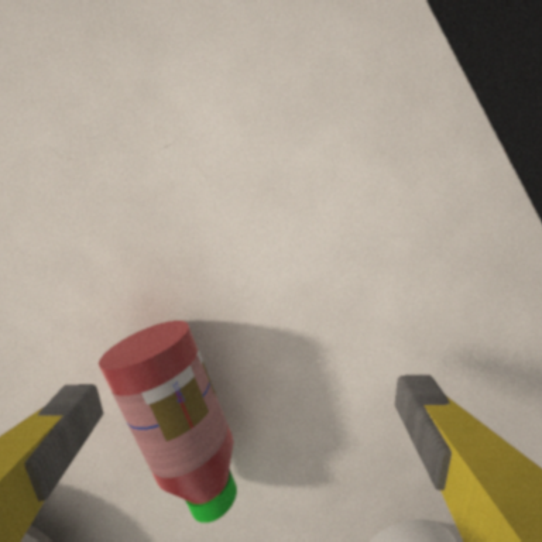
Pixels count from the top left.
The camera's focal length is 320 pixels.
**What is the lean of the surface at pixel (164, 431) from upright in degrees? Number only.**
88

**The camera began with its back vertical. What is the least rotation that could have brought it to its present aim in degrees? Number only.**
75

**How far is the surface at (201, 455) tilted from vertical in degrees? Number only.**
61

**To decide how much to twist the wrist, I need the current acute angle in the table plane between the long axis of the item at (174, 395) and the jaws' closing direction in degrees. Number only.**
76

